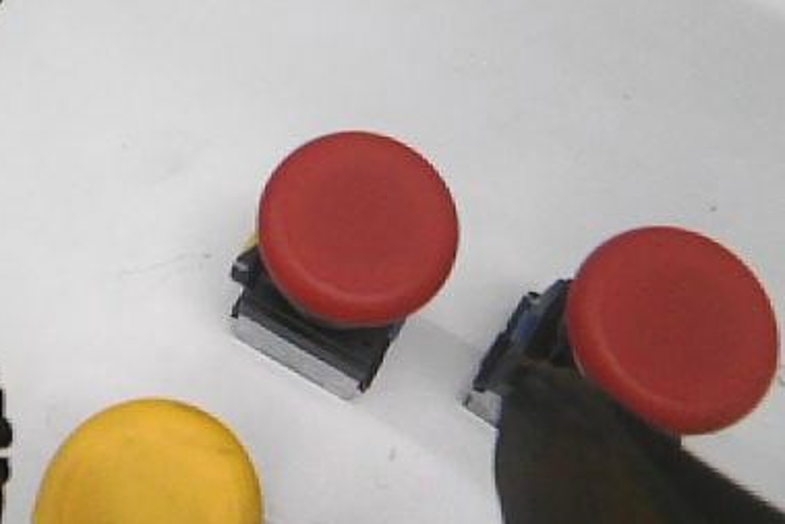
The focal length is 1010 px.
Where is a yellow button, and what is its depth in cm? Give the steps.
Position in the image: (150, 518)
Endpoints: (34, 518), (264, 518)
Apparent size = 264 - 34 = 230 px
Actual size ~ 3.8 cm
Depth = focal length * actual size / apparent size = 1010 * 3.8 / 230 = 16.7 cm
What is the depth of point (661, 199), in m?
0.28
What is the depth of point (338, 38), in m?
0.29
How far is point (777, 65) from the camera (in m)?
0.29
